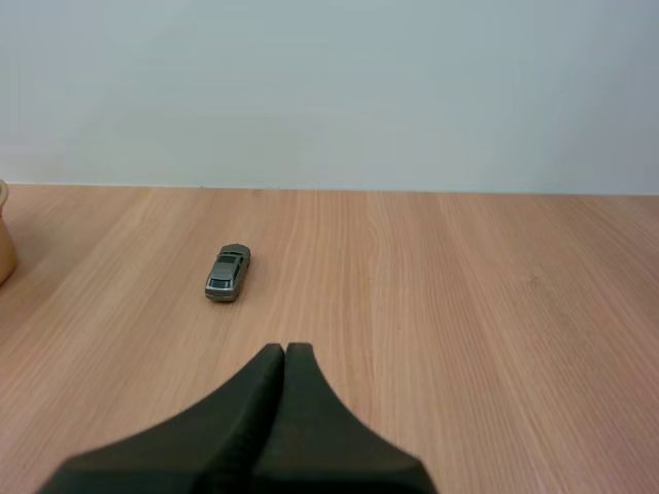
What's the camera depth reading for the little grey toy car in meters? Number only.
0.32
